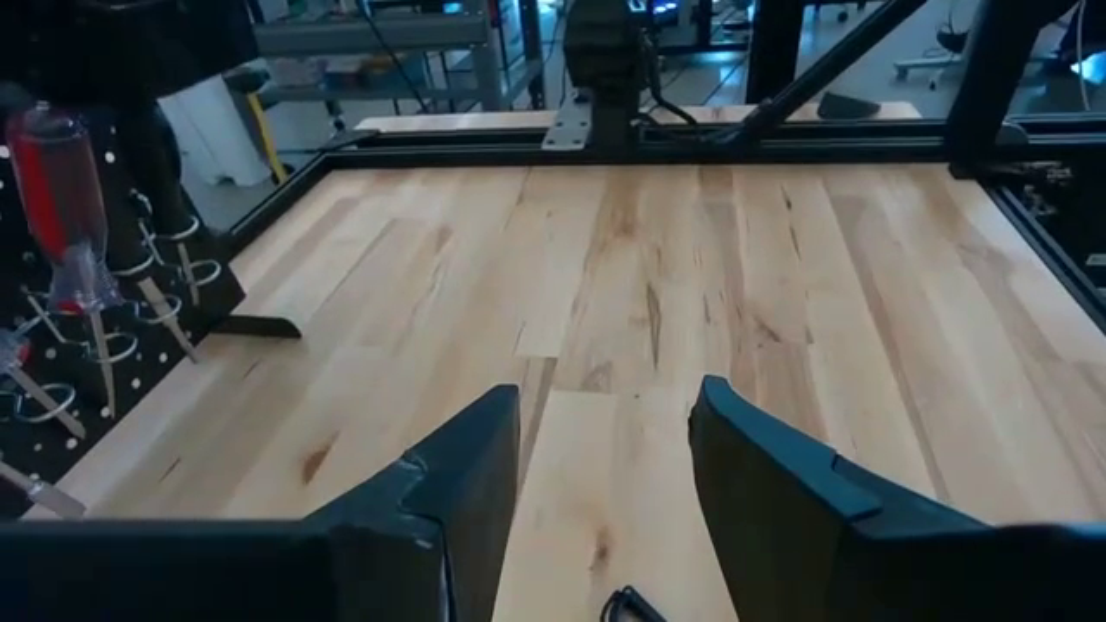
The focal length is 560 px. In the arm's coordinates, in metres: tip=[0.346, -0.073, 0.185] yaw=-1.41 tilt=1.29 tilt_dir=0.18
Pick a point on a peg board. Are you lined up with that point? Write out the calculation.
Peg board: at (40, 448)
Spot straight below the gripper: below the picture
Offset right in the picture ≈ -0.322 m
Offset up in the picture ≈ 0.134 m
Picture right, in the arm's axes = (cos(yaw), sin(yaw)) = (cos(-1.41), sin(-1.41)) = (0.160, -0.987)
Picture up, in the arm's axes = (-sin(yaw), cos(yaw)) = (0.987, 0.160)
Move = offset right * picture right + offset up * picture up = -0.322 * (0.160, -0.987) + 0.134 * (0.987, 0.160) = (0.081, 0.339) m
Goal = tip + move = (0.346, -0.073) + (0.081, 0.339) = (0.427, 0.266) m
Distance to move = sqrt(0.081^2 + 0.339^2) = 0.349 m
Lined up (within 0.02 m)? 0.349 >= 0.02, so no
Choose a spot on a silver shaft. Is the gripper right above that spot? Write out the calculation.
Silver shaft: at (47, 399)
Spot straight below the gripper: below the picture
Offset right in the picture ≈ -0.311 m
Offset up in the picture ≈ 0.148 m
Picture right, in the arm's axes = (cos(yaw), sin(yaw)) = (cos(-1.41), sin(-1.41)) = (0.160, -0.987)
Picture up, in the arm's axes = (-sin(yaw), cos(yaw)) = (0.987, 0.160)
Move = offset right * picture right + offset up * picture up = -0.311 * (0.160, -0.987) + 0.148 * (0.987, 0.160) = (0.096, 0.331) m
Goal = tip + move = (0.346, -0.073) + (0.096, 0.331) = (0.442, 0.258) m
Distance to move = sqrt(0.096^2 + 0.331^2) = 0.345 m
Lined up (within 0.02 m)? 0.345 >= 0.02, so no
